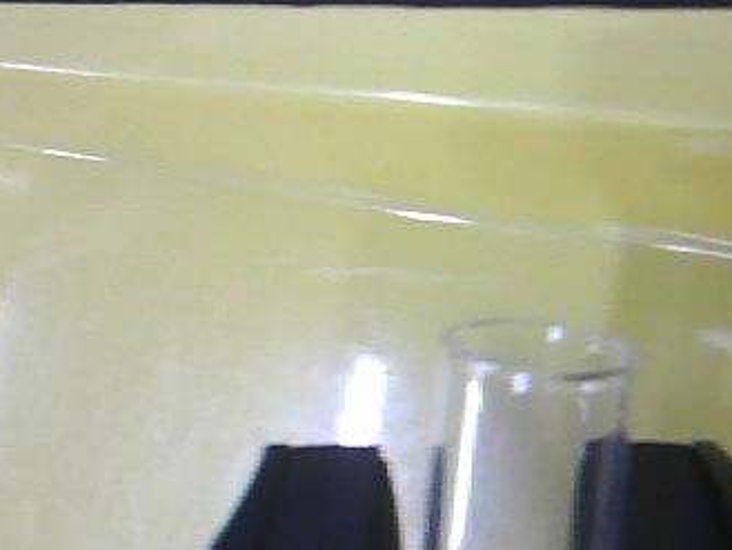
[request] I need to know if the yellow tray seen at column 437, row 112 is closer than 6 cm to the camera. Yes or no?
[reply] no
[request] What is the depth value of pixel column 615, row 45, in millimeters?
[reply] ~121 mm
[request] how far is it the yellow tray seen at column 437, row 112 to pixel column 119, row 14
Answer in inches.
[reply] ~3.0 in
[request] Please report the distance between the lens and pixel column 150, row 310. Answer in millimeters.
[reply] ~225 mm
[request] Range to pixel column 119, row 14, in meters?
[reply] ~0.190 m
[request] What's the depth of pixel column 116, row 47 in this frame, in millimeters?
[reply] ~190 mm
